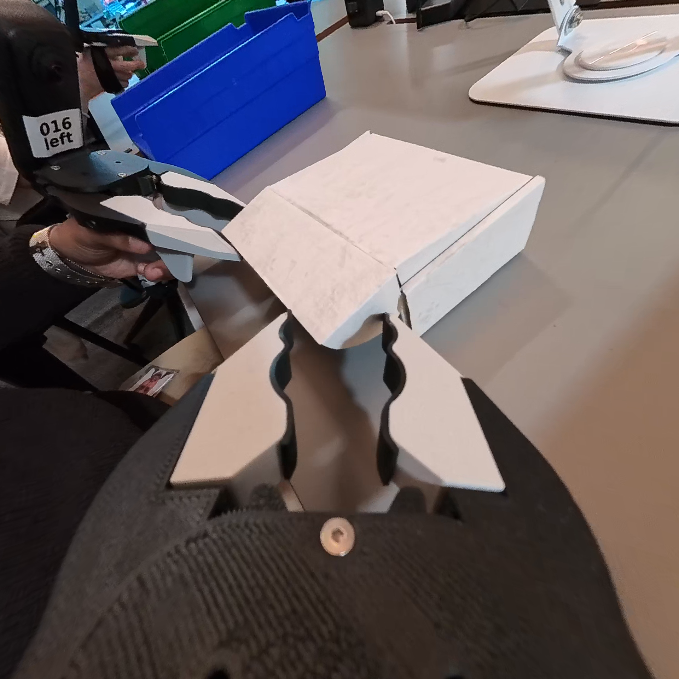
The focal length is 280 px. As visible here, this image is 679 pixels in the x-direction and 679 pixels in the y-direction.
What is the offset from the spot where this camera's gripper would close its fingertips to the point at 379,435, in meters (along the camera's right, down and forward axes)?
(0.011, 0.041, -0.073)

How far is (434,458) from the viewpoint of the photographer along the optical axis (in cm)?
6.7

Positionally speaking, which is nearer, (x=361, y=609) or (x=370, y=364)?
(x=361, y=609)

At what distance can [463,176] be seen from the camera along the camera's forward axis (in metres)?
0.170

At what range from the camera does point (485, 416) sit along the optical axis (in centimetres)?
7.8

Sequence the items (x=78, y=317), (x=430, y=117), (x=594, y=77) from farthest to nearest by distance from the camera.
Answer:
(x=78, y=317)
(x=430, y=117)
(x=594, y=77)

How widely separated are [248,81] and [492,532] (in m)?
0.528

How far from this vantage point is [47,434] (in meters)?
0.213

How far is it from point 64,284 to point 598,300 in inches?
18.03

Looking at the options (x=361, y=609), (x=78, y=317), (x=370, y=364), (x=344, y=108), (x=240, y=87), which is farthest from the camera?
(x=78, y=317)

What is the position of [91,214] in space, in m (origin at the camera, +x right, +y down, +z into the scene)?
(-0.170, -0.085, 0.195)

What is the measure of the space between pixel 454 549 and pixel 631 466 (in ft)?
0.452

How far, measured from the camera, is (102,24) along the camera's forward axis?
102.43 inches

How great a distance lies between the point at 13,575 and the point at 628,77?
0.569m

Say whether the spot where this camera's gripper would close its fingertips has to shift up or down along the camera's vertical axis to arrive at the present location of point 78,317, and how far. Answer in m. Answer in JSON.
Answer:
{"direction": "up", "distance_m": 0.121}

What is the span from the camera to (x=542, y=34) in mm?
341

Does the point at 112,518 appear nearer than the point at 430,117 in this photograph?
Yes

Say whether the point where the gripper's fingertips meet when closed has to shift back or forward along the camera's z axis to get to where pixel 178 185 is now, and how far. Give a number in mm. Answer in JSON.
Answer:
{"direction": "forward", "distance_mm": 87}

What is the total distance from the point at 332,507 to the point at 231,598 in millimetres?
125

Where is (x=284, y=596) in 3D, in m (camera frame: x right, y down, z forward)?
(-0.008, 0.039, 0.043)

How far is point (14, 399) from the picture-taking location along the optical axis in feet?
0.746

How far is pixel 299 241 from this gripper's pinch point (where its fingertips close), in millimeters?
57

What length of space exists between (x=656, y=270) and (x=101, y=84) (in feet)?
3.421

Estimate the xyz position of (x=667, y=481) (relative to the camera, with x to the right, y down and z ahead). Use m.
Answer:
(0.140, 0.060, 0.122)

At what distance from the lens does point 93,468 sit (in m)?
0.206

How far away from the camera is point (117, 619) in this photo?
4.1 centimetres
